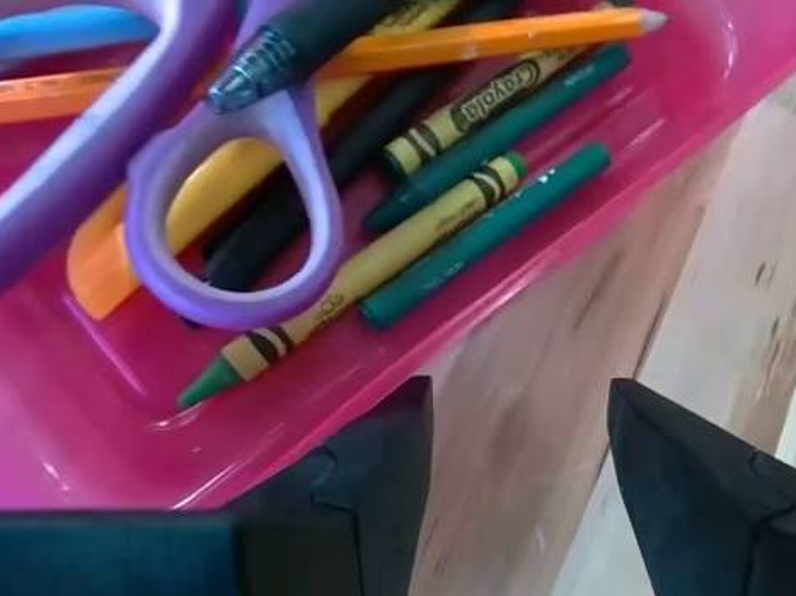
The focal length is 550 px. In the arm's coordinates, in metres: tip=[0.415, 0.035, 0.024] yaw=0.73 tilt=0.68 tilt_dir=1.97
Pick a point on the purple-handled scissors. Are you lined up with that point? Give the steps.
Purple-handled scissors: pixel (36, 213)
Going straight down, the gripper lands at: (500, 416)
Error right in the image ≈ -0.081 m
Error up in the image ≈ 0.022 m
Image right, in the arm's axes = (cos(yaw), sin(yaw)) = (cos(0.73), sin(0.73)) = (0.745, 0.667)
Image up, in the arm's axes = (-sin(yaw), cos(yaw)) = (-0.667, 0.745)
Move = error right × image right + error up × image up = -0.081 × (0.745, 0.667) + 0.022 × (-0.667, 0.745) = (-0.075, -0.038) m
Target = tip + move = (0.415, 0.035) + (-0.075, -0.038) = (0.340, -0.003) m
Distance to move = √((-0.075)² + (-0.038)²) = 0.084 m
Lined up (within 0.02 m)? 0.084 ≥ 0.02, so no
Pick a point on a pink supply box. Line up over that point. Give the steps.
Pink supply box: pixel (58, 433)
Going straight down, the gripper lands at: (500, 416)
Error right in the image ≈ -0.090 m
Error up in the image ≈ -0.006 m
Image right, in the arm's axes = (cos(yaw), sin(yaw)) = (cos(0.73), sin(0.73)) = (0.745, 0.667)
Image up, in the arm's axes = (-sin(yaw), cos(yaw)) = (-0.667, 0.745)
Move = error right × image right + error up × image up = -0.090 × (0.745, 0.667) + (-0.006) × (-0.667, 0.745) = (-0.063, -0.065) m
Target = tip + move = (0.415, 0.035) + (-0.063, -0.065) = (0.352, -0.030) m
Distance to move = √((-0.063)² + (-0.065)²) = 0.091 m
Lined up before moving (within 0.02 m)? 0.091 ≥ 0.02, so no
